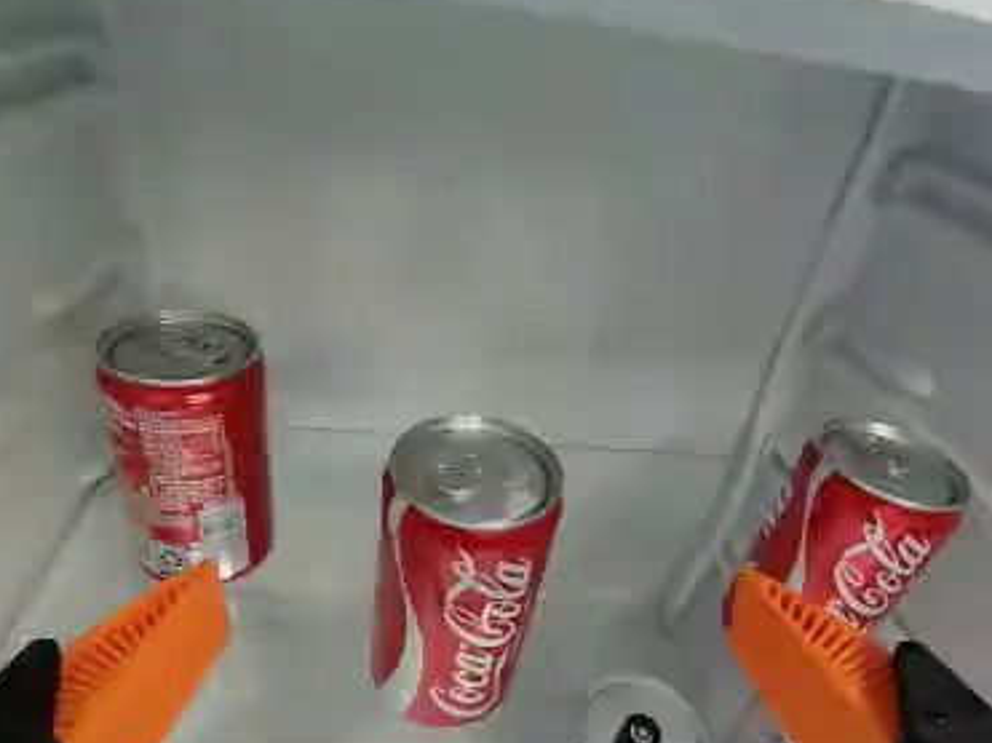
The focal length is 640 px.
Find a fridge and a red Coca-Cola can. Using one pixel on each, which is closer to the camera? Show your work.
Fridge: at (659, 118), depth ≈ 31.7 cm
Red Coca-Cola can: at (469, 479), depth ≈ 19.3 cm
Compare the depths: 19.3 < 31.7
Closer: red Coca-Cola can
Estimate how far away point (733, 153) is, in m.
0.327
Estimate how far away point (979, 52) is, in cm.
7.0
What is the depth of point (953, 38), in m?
0.068
